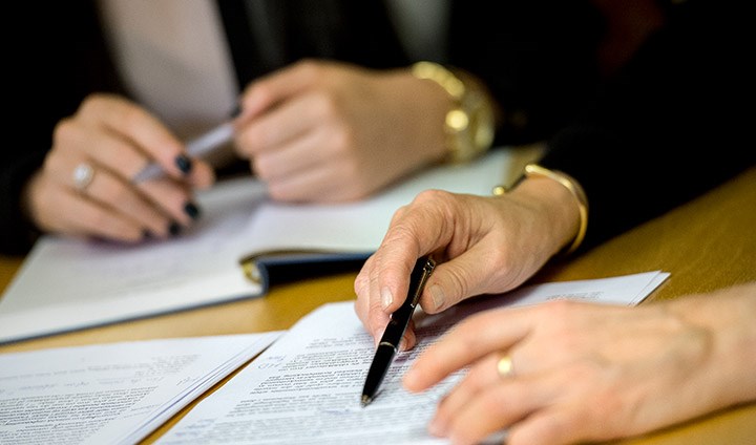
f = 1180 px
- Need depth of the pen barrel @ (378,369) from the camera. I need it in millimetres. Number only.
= 802
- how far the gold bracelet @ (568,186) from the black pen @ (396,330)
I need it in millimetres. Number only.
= 265
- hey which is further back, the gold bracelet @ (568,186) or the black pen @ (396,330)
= gold bracelet
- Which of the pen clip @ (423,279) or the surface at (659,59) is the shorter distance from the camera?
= pen clip @ (423,279)
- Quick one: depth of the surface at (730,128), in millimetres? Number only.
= 1126
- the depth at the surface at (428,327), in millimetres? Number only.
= 905
